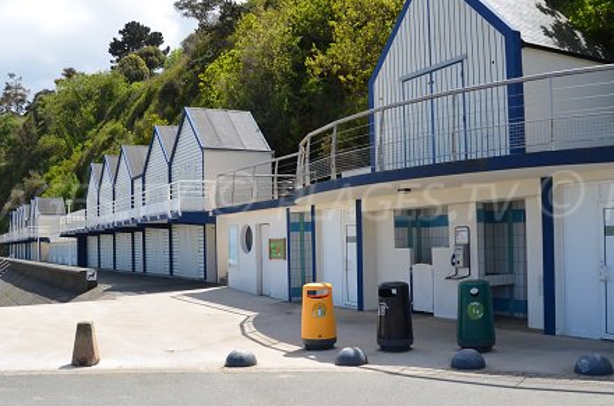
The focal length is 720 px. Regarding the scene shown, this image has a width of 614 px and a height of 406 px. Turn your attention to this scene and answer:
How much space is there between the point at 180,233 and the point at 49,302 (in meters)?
6.41

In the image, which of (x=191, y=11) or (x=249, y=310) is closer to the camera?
(x=249, y=310)

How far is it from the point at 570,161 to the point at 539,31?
4.98m

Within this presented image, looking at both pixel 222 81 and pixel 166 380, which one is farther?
pixel 222 81

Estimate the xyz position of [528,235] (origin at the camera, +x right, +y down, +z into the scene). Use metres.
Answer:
(4.14, 0.61, 13.67)

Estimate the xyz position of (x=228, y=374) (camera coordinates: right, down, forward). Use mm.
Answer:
(-1108, 2414, 10006)

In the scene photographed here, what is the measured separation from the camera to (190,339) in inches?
533

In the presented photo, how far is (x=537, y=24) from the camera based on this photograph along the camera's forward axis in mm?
15949

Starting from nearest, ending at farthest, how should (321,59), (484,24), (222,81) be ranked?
(484,24) < (321,59) < (222,81)

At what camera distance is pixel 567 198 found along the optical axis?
12.6m

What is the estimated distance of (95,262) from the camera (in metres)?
51.1

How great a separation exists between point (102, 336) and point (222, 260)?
13867 millimetres

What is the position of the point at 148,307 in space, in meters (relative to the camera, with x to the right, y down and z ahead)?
(-4.33, 2.86, 19.40)

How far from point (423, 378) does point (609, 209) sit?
4.84 m

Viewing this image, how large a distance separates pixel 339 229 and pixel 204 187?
41.8ft

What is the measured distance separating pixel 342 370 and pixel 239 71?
32.6 meters

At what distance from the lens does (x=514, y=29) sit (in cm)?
1436

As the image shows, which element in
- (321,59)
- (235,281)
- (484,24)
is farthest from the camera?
(321,59)

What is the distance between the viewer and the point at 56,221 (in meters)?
63.9

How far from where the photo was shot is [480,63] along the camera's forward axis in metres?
15.1

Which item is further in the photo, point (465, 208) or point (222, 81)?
point (222, 81)

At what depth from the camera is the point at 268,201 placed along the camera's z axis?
807 inches

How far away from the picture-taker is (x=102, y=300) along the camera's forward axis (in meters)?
22.5
